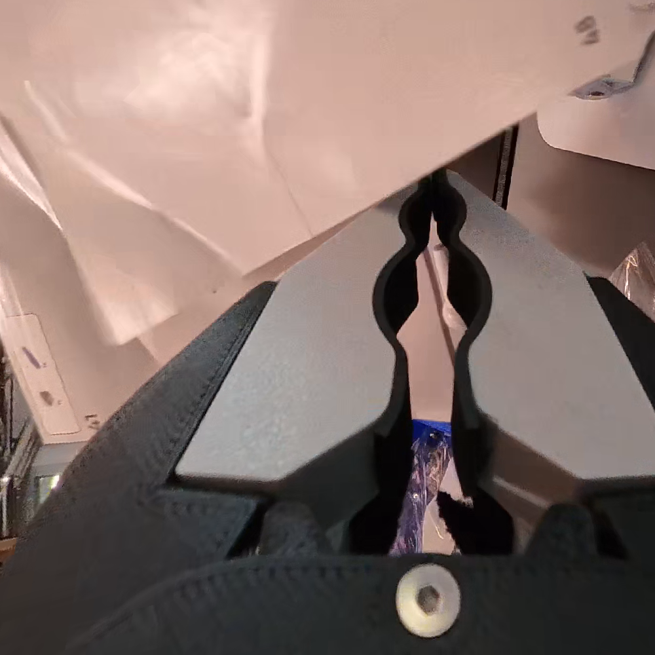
In the real scene, the spot at (x=62, y=82) and the spot at (x=346, y=245) are separated by 0.141 metres, point to point.
Out of the spot at (x=62, y=82) and the spot at (x=253, y=77), the one further from the camera is the spot at (x=62, y=82).
In the real scene, the spot at (x=528, y=431) and the spot at (x=76, y=404) are separated by 0.224 metres, point to point.
The estimated depth of the spot at (x=549, y=415) from the camera is 0.070 metres.
